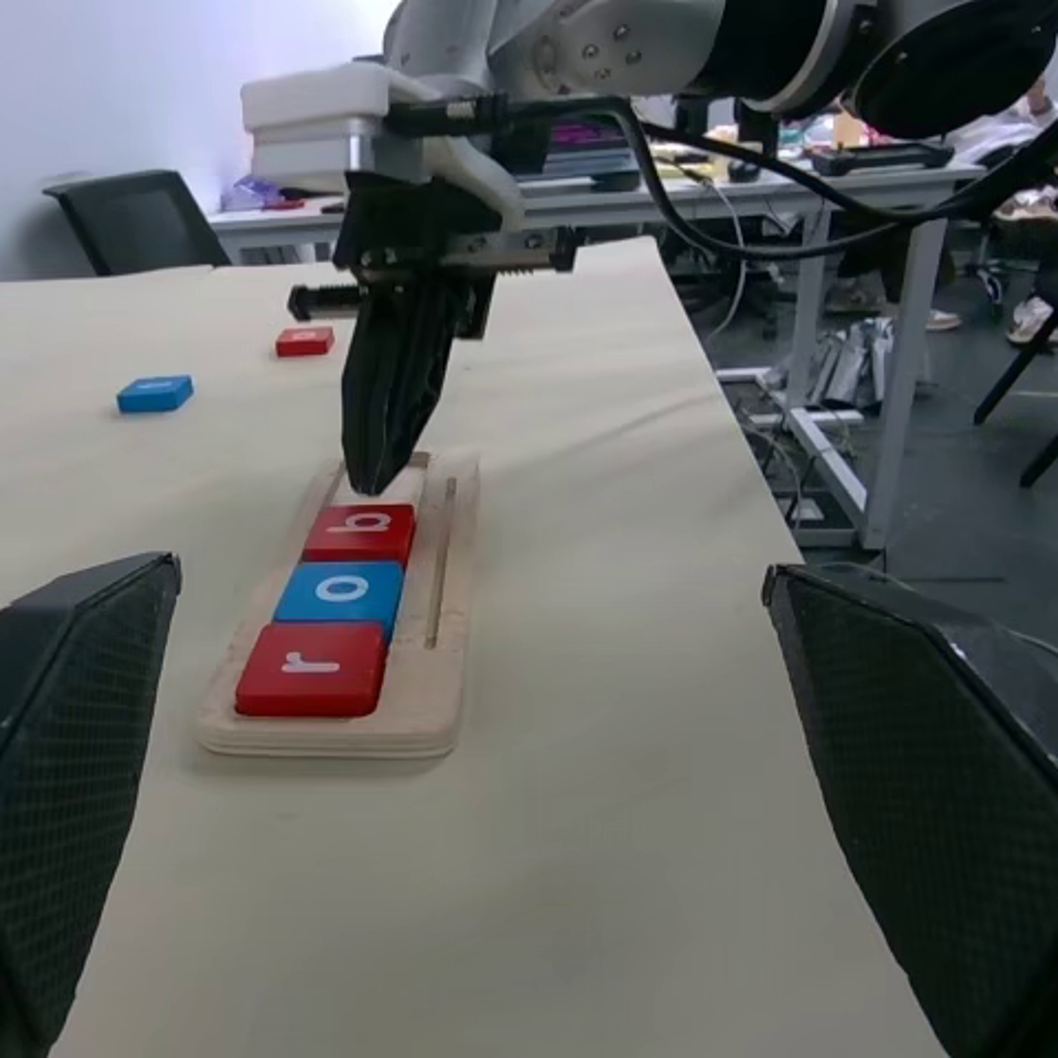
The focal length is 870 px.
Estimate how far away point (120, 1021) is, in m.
0.123
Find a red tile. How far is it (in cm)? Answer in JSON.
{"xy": [303, 342], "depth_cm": 48.7}
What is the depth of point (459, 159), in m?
0.250
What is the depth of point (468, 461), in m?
0.289
